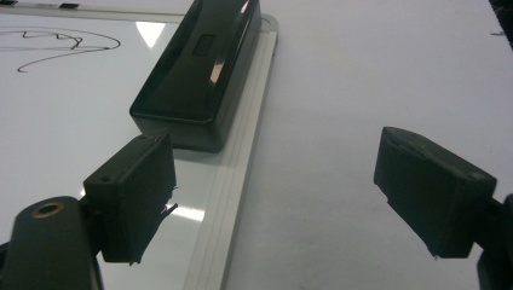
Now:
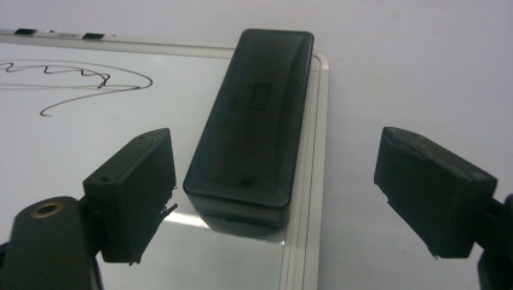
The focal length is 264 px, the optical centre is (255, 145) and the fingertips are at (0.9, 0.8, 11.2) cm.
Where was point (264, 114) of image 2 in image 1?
[205, 58]
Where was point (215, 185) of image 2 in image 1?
[156, 109]
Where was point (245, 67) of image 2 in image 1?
[194, 22]
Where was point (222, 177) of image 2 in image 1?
[161, 103]
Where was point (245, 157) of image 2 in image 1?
[182, 89]
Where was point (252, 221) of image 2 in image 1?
[191, 146]
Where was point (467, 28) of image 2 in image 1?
out of view
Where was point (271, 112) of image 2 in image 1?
[211, 56]
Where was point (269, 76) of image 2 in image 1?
[214, 29]
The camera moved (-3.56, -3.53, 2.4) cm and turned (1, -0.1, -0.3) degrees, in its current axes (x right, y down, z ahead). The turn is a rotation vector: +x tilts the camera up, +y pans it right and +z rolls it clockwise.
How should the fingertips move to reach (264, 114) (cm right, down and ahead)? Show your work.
Match in image 1: (205, 58)
Lens distortion: small
Without the rotation = (205, 58) rotated by (-1, 0.1, 0.3) degrees = (206, 63)
Shift in x = 206 - 264 = -58 px
Pixels from centre = 206 - 255 = -49 px
Depth = (focal length · move right - pixels from centre · move ahead) / shift = (264 · (-3.56) - (-49) · 2.4) / (-58) = (-939.84 - (-117.6)) / (-58) = -822.24 / (-58) = 14.2 cm
Right of the camera = (x - centre x) · depth / focal length = (264 - 255) · 14.2 / 264 = 0.5 cm
Down from the camera = (y - centre y) · depth / focal length = (114 - 145) · 14.2 / 264 = -1.7 cm
From the fingertips = (right, down, depth) - fingertips = (0.5, -1.7, 14.2) - (0.9, 0.8, 11.2) = (-0.4, -2.5, 3.0) cm
Would the fingertips close on that exact spot? no
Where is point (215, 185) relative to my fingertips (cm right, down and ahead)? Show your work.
Match in image 1: (156, 109)
Lens distortion: small
Without the rotation = (156, 109) rotated by (-1, 0.1, 0.3) degrees = (157, 113)
Shift in y = 113 - 185 = -72 px
Pixels from centre = 113 - 145 = -32 px
Depth = (focal length · move down - pixels from centre · move ahead) / shift = (264 · (-3.53) - (-32) · 2.4) / (-72) = (-931.92 - (-76.8)) / (-72) = -855.12 / (-72) = 11.9 cm
Right of the camera = (x - centre x) · depth / focal length = (215 - 255) · 11.9 / 264 = -1.8 cm
Down from the camera = (y - centre y) · depth / focal length = (185 - 145) · 11.9 / 264 = 1.8 cm
From the fingertips = (right, down, depth) - fingertips = (-1.8, 1.8, 11.9) - (0.9, 0.8, 11.2) = (-2.7, 1.0, 0.7) cm
Would the fingertips close on that exact spot? maybe
